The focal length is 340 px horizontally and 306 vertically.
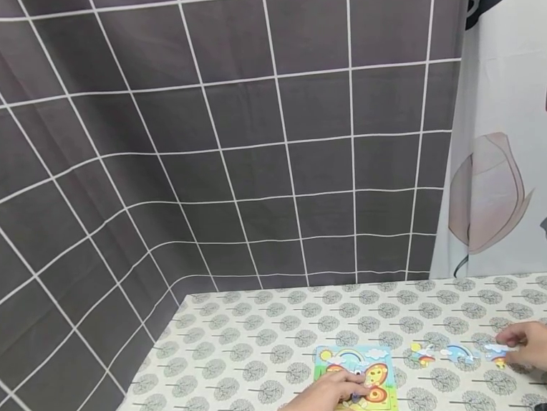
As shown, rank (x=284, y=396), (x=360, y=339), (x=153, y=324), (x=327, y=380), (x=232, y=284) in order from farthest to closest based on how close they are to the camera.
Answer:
(x=232, y=284)
(x=153, y=324)
(x=360, y=339)
(x=284, y=396)
(x=327, y=380)

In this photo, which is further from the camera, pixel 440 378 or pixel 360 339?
pixel 360 339

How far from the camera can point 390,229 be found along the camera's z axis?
72.5 centimetres

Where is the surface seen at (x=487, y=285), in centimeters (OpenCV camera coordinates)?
(49.0, 20.4, 71.7)

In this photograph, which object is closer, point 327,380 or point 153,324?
point 327,380

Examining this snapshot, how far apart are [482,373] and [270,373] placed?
38.6cm

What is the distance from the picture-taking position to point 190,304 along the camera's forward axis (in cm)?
86.2

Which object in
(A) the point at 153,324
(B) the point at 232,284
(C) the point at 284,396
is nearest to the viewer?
(C) the point at 284,396

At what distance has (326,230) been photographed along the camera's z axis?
746 millimetres

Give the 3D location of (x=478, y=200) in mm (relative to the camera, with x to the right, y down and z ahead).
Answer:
(415, -11, 645)

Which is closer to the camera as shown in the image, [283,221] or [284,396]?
[284,396]

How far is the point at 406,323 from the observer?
0.674 meters

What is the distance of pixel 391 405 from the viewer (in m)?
0.523

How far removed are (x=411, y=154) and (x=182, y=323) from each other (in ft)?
2.176

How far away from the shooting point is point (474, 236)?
0.697 m

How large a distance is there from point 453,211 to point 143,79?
0.660 m

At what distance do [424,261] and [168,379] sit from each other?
61.9 cm

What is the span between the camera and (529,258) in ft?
2.292

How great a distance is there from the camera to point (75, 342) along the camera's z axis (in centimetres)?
57.2

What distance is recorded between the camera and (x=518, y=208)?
64.0 cm

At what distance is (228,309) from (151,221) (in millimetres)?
294

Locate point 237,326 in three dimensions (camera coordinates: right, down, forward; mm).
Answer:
(-81, 309, 763)

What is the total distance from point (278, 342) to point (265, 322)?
0.072m
